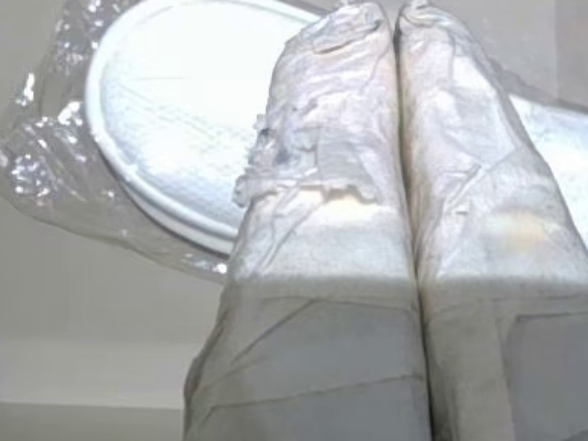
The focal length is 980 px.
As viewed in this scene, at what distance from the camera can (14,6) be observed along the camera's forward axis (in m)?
0.51

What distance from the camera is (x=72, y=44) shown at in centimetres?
49.5

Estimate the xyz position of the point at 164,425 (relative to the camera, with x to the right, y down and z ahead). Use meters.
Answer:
(-0.058, 0.092, 0.459)

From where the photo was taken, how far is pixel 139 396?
476 millimetres

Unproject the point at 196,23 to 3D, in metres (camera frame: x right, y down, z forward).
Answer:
(-0.046, -0.094, 0.463)

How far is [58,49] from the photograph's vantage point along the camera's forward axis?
1.633 ft

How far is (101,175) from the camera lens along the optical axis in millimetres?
484

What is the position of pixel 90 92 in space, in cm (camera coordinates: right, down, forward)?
(-9.7, -6.2, 46.8)

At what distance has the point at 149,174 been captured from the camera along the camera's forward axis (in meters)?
0.46

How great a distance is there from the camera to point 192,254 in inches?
18.88

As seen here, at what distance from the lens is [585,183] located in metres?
0.43

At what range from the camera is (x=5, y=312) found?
483mm
